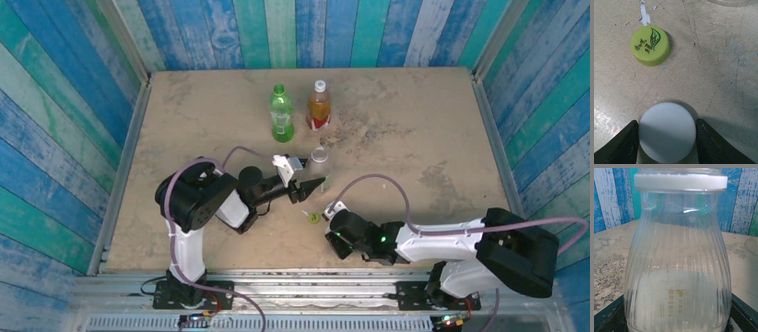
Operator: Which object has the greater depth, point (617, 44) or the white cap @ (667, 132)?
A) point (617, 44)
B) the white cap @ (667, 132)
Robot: A
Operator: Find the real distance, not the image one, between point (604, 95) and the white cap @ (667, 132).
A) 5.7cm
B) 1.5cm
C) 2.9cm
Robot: A
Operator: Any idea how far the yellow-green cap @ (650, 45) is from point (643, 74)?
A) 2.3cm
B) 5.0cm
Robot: A
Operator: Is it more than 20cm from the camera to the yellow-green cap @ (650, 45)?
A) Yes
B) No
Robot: B
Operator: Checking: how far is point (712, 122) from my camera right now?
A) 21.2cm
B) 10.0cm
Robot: B
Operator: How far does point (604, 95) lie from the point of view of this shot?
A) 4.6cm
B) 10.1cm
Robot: B
